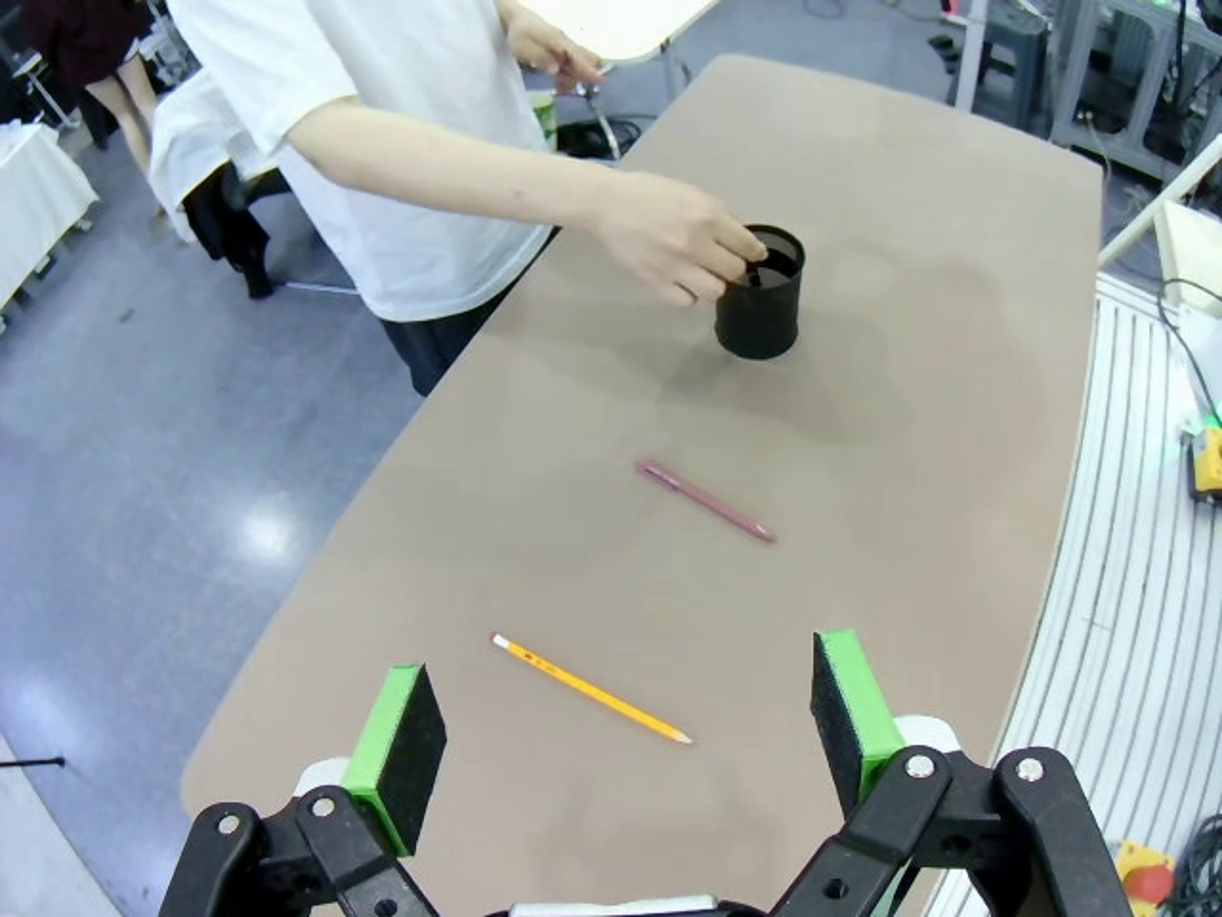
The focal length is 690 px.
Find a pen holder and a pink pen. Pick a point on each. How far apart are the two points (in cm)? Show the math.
Pen holder: pixel (757, 306), depth ≈ 59.0 cm
Pink pen: pixel (652, 469), depth ≈ 60.7 cm
Difference across the image ≈ 17.0 cm
Depth difference = 60.7 - 59.0 = 1.7 cm
Straight-line distance = sqrt(difference across the image^2 + depth difference^2) = sqrt(17.0^2 + 1.7^2) = 17.1 cm
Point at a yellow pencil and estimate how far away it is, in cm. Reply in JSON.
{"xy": [510, 648], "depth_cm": 54.5}
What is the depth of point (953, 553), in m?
0.532
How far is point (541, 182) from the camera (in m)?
0.523
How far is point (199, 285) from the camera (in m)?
2.412
